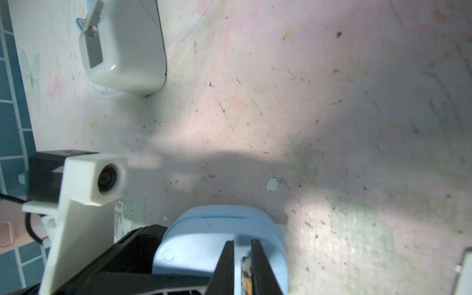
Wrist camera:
* **end effector tip to the battery at (246, 277) distance (cm):** 1.4
